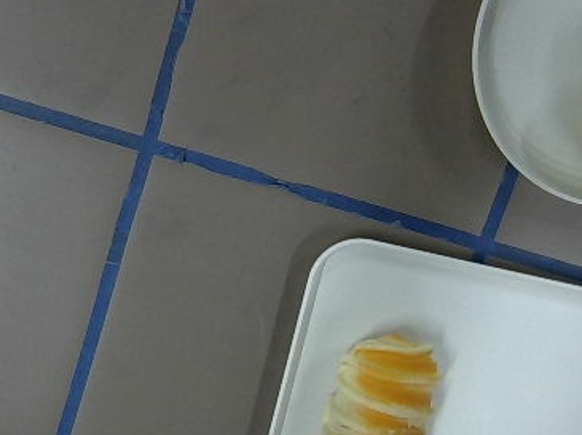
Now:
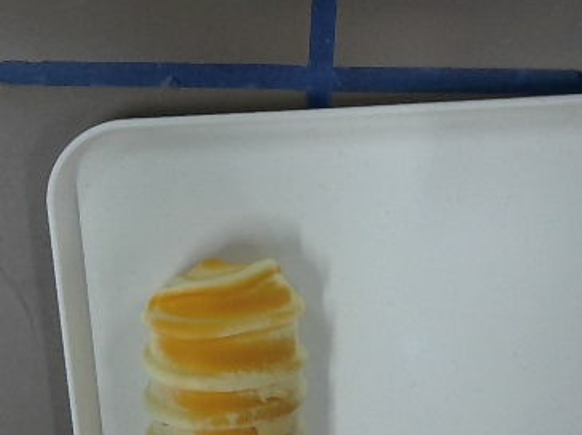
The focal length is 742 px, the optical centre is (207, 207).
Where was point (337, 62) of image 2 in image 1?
[496, 239]
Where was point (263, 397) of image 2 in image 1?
[409, 425]
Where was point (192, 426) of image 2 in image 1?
[366, 431]
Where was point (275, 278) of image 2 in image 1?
[431, 355]
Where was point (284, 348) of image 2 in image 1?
[428, 398]
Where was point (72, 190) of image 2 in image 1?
[321, 270]
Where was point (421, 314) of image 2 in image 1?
[500, 399]
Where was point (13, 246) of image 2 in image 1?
[270, 293]
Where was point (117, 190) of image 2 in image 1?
[346, 277]
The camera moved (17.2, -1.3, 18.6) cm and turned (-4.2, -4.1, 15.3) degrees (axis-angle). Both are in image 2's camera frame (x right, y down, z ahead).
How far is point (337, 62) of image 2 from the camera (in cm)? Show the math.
Match in image 1: (496, 239)
Lens distortion: small
Without the rotation = (496, 239) rotated by (4.2, 4.1, -15.3) degrees = (550, 98)
Parallax in x = 550 - 337 = 213 px
Pixels from centre = 550 - 207 = 343 px
Depth = (focal length * move right - pixels from centre * move ahead) / parallax = (742 * 17.2 - 343 * 18.6) / 213 = (12762.4 - 6379.8) / 213 = 6382.6 / 213 = 30.0 cm
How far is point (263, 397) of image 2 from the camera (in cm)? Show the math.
Match in image 1: (409, 425)
Lens distortion: small
Without the rotation = (409, 425) rotated by (4.2, 4.1, -15.3) degrees = (507, 304)
Parallax in x = 507 - 263 = 244 px
Pixels from centre = 507 - 207 = 300 px
Depth = (focal length * move right - pixels from centre * move ahead) / parallax = (742 * 17.2 - 300 * 18.6) / 244 = (12762.4 - 5580) / 244 = 7182.4 / 244 = 29.4 cm
